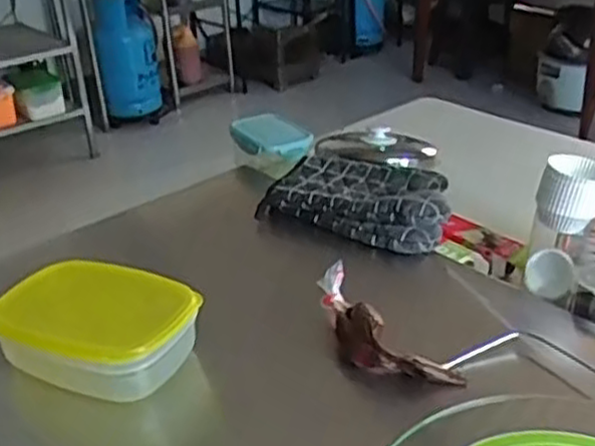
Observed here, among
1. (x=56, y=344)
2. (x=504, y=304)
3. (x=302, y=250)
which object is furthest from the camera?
(x=302, y=250)

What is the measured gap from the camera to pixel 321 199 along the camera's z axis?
3.394 feet

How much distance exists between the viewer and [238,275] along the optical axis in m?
1.09

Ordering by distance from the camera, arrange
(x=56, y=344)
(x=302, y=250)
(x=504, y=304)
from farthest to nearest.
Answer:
(x=302, y=250) > (x=504, y=304) > (x=56, y=344)

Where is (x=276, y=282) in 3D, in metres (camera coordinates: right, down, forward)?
(-0.030, 0.085, 1.066)

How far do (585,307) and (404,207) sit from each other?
0.25m

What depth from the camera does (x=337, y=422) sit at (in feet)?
2.42

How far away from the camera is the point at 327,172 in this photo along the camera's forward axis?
1117 mm

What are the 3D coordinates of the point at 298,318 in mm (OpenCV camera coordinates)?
(2, 136, 1067)

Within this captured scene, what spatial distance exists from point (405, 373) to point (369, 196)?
0.34 meters

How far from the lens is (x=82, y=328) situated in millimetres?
784

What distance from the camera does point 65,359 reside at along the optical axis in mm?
733

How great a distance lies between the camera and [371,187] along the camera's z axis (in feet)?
3.54

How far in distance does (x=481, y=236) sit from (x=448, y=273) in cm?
9.0

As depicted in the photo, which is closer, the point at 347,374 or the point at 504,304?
the point at 347,374

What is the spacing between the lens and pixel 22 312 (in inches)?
31.01

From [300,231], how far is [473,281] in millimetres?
263

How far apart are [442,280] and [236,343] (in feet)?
1.08

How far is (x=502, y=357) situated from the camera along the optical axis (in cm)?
78.8

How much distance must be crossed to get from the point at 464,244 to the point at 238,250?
1.046ft

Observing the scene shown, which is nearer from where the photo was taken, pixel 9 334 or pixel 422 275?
pixel 9 334

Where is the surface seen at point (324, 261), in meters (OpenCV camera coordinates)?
(0.038, 0.053, 1.029)

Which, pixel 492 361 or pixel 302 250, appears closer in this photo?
pixel 492 361
